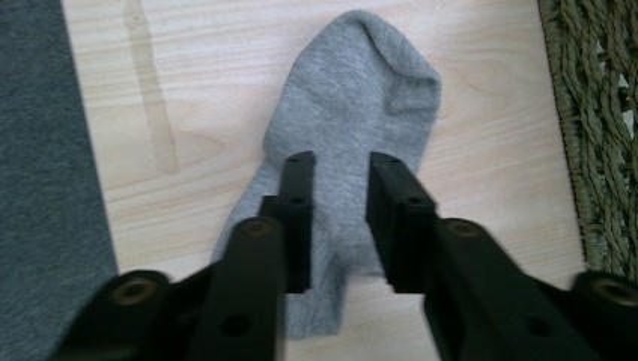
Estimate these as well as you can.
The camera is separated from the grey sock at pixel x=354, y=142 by 156 millimeters.
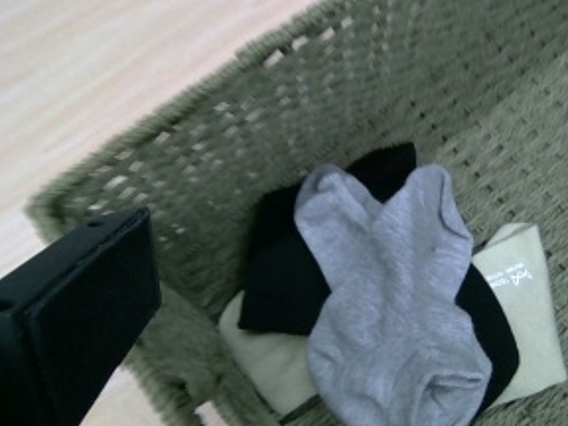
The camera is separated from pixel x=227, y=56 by 314 millimeters.
